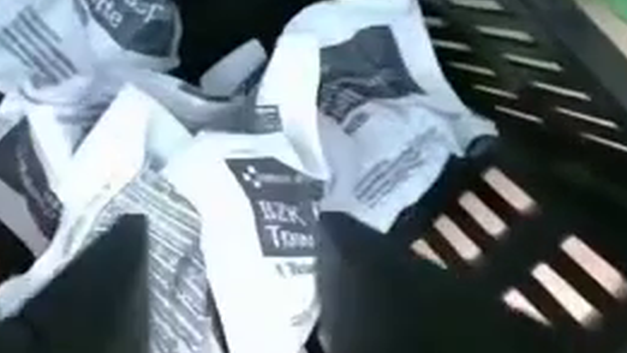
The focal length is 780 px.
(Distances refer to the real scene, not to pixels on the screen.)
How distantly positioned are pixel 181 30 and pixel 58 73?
1.07 inches

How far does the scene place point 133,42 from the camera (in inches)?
5.03

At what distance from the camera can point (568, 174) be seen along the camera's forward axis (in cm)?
15.2

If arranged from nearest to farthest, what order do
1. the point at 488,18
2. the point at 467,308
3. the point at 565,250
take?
the point at 467,308 < the point at 488,18 < the point at 565,250

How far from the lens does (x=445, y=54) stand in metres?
0.150

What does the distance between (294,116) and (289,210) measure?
0.015 meters

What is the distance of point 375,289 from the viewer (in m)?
0.086

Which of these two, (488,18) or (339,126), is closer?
(488,18)

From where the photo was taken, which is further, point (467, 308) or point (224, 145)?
point (224, 145)

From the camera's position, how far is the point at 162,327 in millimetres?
136

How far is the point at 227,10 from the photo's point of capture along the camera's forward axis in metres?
0.145

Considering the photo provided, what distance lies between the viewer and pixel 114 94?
0.126 metres

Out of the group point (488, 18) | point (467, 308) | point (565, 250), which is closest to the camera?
point (467, 308)

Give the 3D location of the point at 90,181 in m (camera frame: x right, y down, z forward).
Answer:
(-0.036, 0.001, 0.122)

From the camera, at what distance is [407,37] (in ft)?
0.442

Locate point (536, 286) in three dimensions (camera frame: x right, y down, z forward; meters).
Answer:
(0.037, 0.019, 0.147)

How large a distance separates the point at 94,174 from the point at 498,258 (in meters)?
0.077

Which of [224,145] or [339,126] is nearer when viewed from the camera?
[224,145]

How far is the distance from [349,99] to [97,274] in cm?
7.9

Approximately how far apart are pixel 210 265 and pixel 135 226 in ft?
0.100

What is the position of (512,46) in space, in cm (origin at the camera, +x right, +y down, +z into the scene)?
(2.9, -2.0, 12.3)

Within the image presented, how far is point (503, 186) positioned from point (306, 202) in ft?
0.163

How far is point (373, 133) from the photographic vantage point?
0.155 metres
